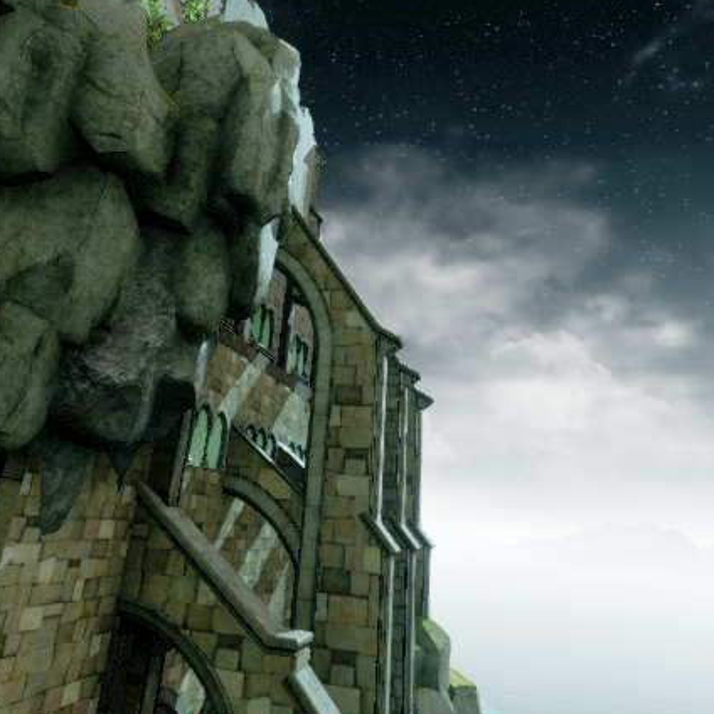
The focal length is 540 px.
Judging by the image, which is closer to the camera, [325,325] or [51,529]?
[51,529]

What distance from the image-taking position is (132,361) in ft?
35.9

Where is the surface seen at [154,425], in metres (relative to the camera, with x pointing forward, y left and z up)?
(12.74, 4.80, -1.56)

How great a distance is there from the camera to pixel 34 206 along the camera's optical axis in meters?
9.75

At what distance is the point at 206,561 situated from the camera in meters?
12.6

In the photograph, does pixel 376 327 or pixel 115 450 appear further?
pixel 376 327

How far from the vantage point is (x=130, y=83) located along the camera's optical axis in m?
10.1

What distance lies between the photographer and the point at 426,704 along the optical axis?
68.1 ft

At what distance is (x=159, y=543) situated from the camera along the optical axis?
515 inches

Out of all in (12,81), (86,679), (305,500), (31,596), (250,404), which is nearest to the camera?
(12,81)

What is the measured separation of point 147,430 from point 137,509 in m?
2.21

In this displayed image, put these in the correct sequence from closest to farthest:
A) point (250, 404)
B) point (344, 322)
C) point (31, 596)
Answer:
point (31, 596) → point (344, 322) → point (250, 404)

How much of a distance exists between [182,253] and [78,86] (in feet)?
12.6

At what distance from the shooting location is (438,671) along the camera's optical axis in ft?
71.5

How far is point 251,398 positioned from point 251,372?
91 cm

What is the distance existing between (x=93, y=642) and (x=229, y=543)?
6216 mm

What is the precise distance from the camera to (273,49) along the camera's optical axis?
47.4 feet

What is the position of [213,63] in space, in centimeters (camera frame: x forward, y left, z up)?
(1286, 366, 744)

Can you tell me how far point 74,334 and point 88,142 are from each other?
145 inches

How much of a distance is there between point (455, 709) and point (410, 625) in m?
6.18

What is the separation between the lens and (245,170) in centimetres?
1183

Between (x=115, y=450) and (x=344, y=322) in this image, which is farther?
(x=344, y=322)

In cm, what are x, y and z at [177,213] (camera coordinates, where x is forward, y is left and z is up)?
(1144, 395, 318)
